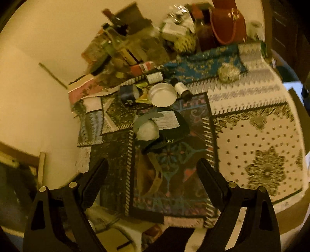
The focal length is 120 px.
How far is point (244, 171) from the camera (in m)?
0.160
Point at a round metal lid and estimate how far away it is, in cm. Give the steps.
Position in the image: (162, 94)
Opposite edges: (147, 94), (176, 94)
Apparent size = 176 - 147 = 29 px
Actual size ≈ 7.5 cm
Distance from the camera = focal length · actual size / apparent size = 120 · 7.5 / 29 = 31.0 cm
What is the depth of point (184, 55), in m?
0.314
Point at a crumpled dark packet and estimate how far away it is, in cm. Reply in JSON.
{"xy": [162, 132], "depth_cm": 21.7}
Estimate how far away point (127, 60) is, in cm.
40.6
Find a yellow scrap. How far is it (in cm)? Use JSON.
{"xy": [142, 101], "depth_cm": 32.9}
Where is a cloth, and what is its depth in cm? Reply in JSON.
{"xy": [174, 155], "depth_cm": 24.8}
